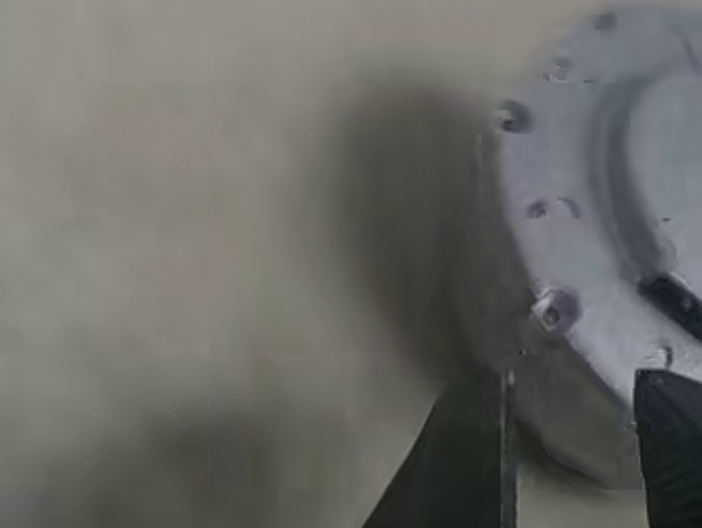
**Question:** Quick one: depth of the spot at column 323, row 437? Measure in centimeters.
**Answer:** 12.1 cm.

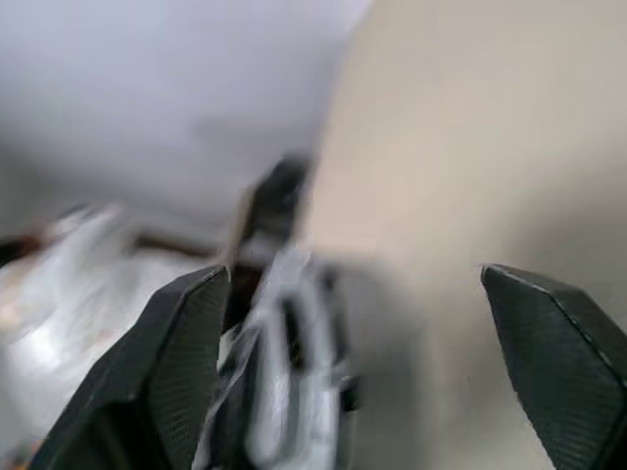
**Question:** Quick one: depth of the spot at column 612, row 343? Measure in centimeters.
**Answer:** 6.3 cm.

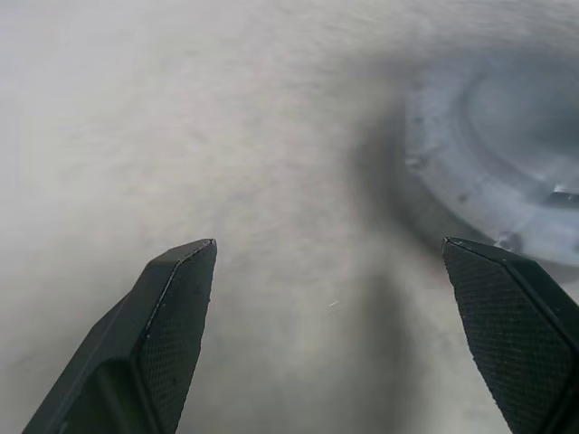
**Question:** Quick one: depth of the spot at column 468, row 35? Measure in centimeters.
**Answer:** 18.7 cm.

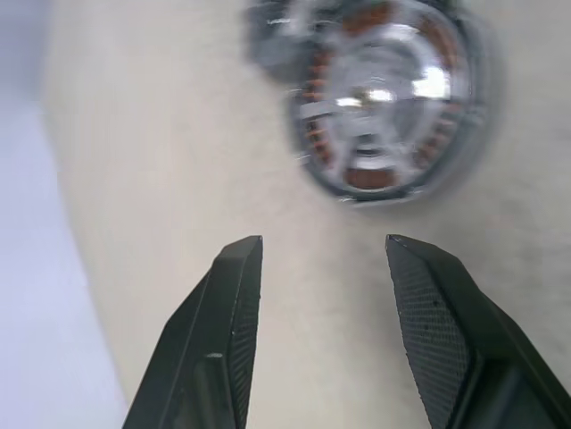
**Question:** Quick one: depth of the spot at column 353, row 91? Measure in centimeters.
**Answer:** 15.6 cm.

